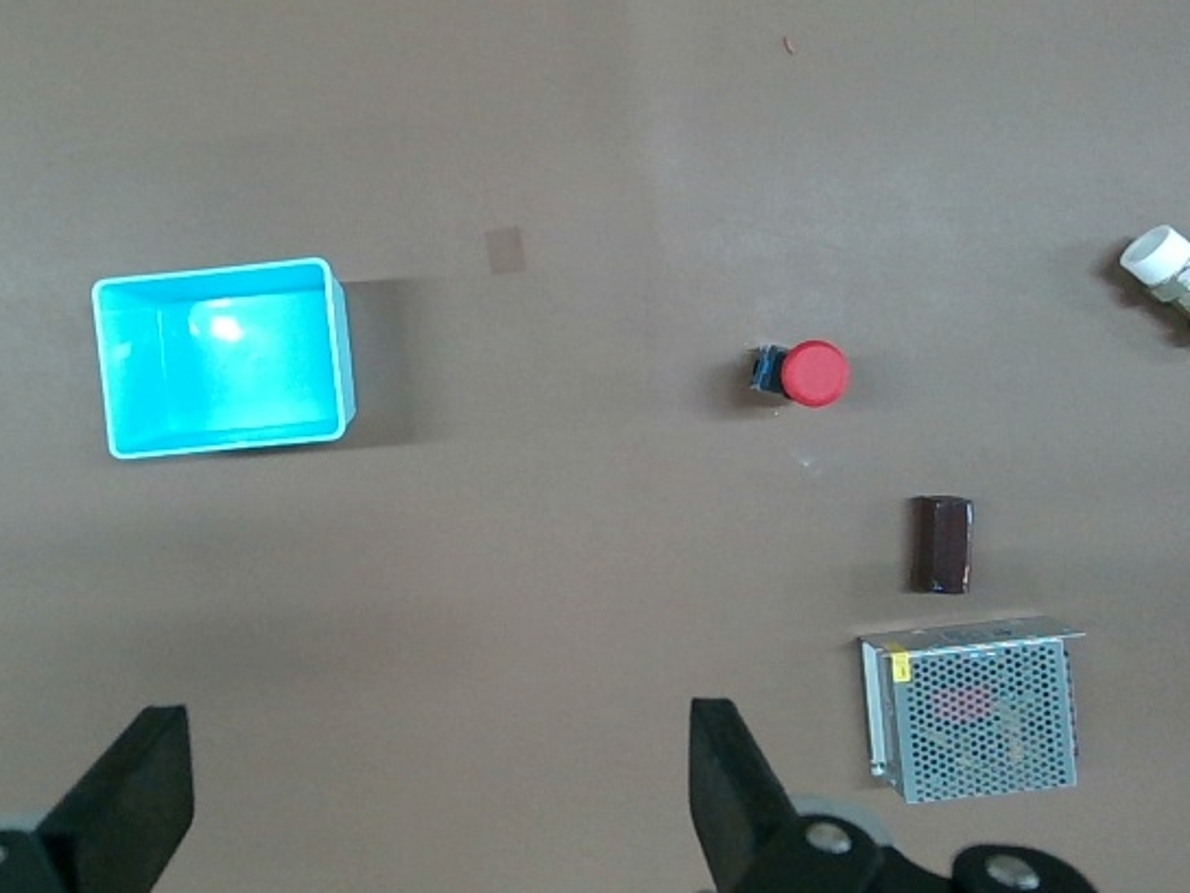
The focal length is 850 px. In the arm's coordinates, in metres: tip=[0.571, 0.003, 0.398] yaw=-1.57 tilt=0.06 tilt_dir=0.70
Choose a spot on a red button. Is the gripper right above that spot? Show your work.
Red button: at (813, 365)
Spot straight below the gripper: (506, 468)
Error right in the image ≈ 0.180 m
Error up in the image ≈ 0.066 m
Image right, in the arm's axes = (cos(yaw), sin(yaw)) = (cos(-1.57), sin(-1.57)) = (0.001, -1.000)
Image up, in the arm's axes = (-sin(yaw), cos(yaw)) = (1.000, 0.001)
Move = error right × image right + error up × image up = 0.180 × (0.001, -1.000) + 0.066 × (1.000, 0.001) = (0.066, -0.180) m
Target = tip + move = (0.571, 0.003) + (0.066, -0.180) = (0.637, -0.177) m
Length of the move = √(0.066² + (-0.180)²) = 0.192 m
Lined up (within 0.02 m)? 0.192 ≥ 0.02, so no
